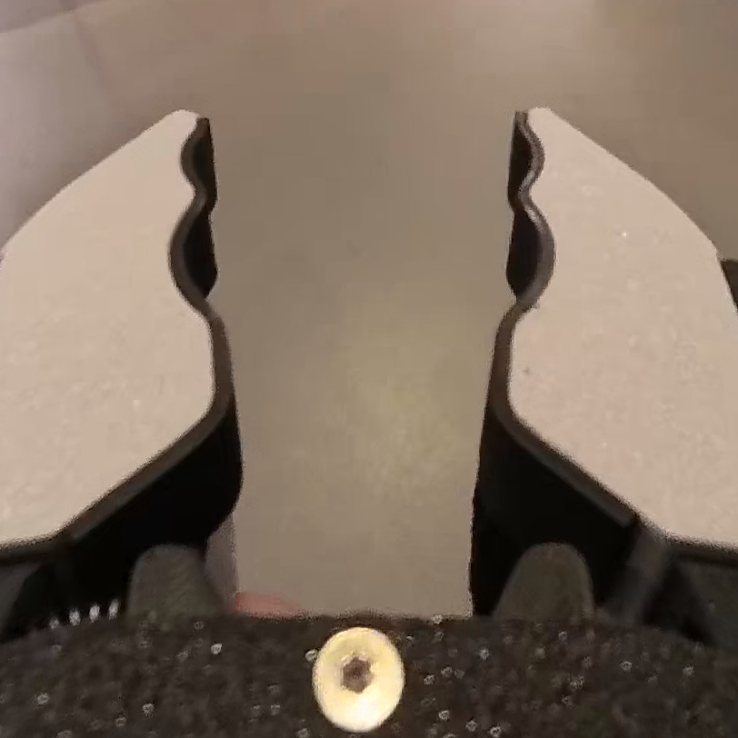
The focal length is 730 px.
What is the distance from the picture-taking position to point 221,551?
18.9cm

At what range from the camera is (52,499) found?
69 millimetres

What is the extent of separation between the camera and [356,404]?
0.674ft

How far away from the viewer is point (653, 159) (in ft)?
0.807

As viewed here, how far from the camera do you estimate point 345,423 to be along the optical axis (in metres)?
0.203

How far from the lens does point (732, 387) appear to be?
3.04 inches

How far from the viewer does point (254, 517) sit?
19.3cm

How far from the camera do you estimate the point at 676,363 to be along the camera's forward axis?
7.9 cm

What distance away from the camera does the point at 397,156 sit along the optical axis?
9.82 inches
